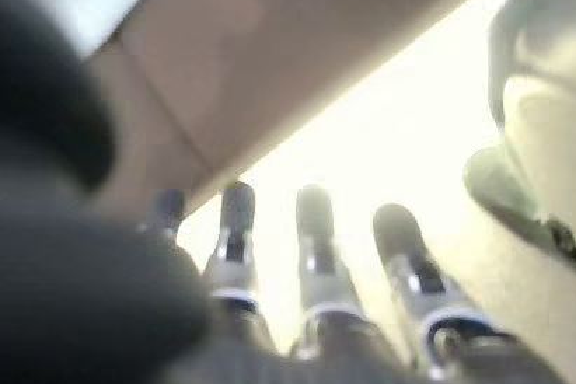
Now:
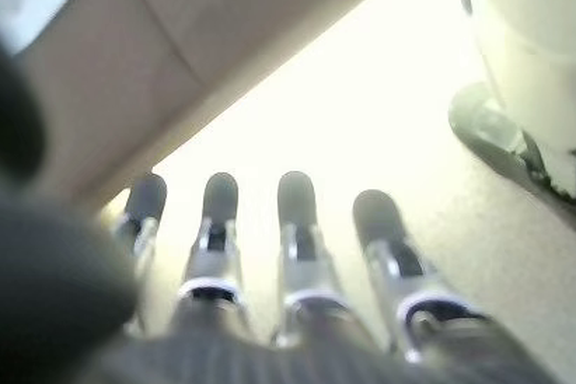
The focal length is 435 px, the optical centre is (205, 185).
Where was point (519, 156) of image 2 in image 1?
[544, 226]
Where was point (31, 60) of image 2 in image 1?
hidden
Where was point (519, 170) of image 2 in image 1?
[544, 239]
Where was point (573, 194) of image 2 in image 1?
out of view
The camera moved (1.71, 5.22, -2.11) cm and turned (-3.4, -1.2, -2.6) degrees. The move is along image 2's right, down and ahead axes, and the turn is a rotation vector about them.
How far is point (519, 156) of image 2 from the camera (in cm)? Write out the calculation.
Match in image 1: (544, 226)
Lens distortion: too large to triangulate
Depth by eye ≈ 41.3 cm
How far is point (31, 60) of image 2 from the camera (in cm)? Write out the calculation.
Match in image 1: hidden, so can't triangulate
Depth by eye ≈ 42.0 cm
